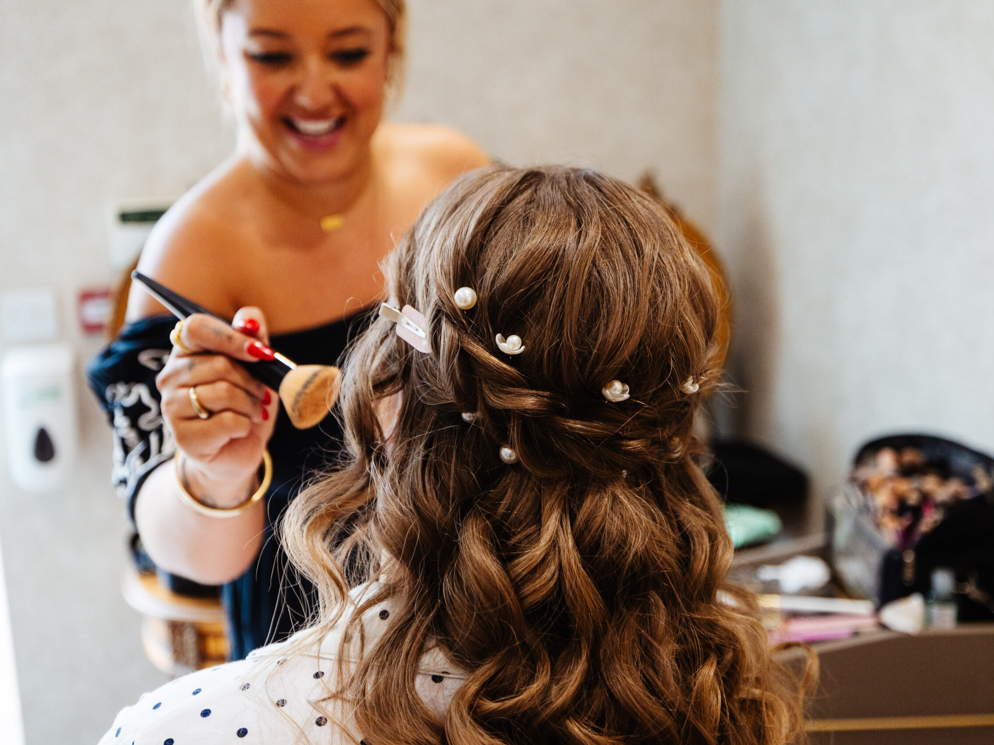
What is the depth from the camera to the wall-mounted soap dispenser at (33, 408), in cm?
176.5
